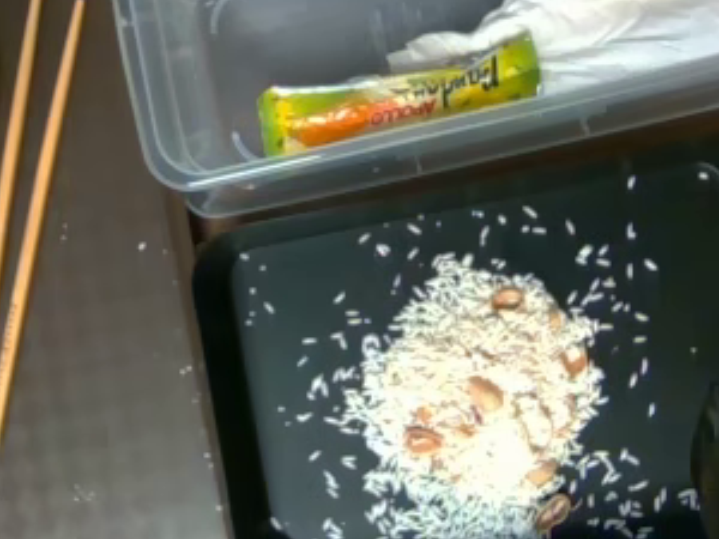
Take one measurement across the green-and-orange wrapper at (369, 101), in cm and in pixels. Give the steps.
True span: about 13.2 cm
Edge pixels: (262, 124), (539, 67)
Apparent span = sqrt((539 - 262)^2 + (124 - 67)^2) = 283 px
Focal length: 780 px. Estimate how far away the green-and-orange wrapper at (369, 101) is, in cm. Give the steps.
Depth = focal length * true span / apparent span = 780 * 13.2 / 283 = 36.4 cm
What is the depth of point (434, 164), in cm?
38.6
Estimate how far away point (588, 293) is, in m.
0.37
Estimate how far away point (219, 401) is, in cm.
38.1
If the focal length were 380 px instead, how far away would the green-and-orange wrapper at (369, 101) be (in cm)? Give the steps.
Depth = focal length * true span / apparent span = 380 * 13.2 / 283 = 17.7 cm
